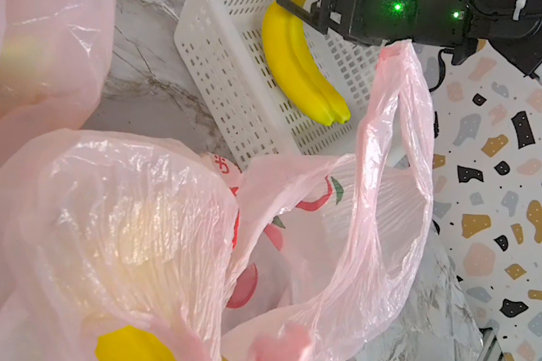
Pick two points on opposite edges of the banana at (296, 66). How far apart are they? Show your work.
Actual size ~ 14.9 cm
Edge pixels: (266, 11), (329, 125)
Size in the image = sqrt((329 - 266)**2 + (125 - 11)**2) = 130 px
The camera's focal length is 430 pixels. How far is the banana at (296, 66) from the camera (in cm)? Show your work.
Depth = focal length * actual size / size in the image = 430 * 14.9 / 130 = 49.3 cm
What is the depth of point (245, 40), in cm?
52.7
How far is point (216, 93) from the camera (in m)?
0.42
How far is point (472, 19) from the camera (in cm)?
37.9
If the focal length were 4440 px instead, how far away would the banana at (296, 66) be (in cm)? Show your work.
Depth = focal length * actual size / size in the image = 4440 * 14.9 / 130 = 508.9 cm
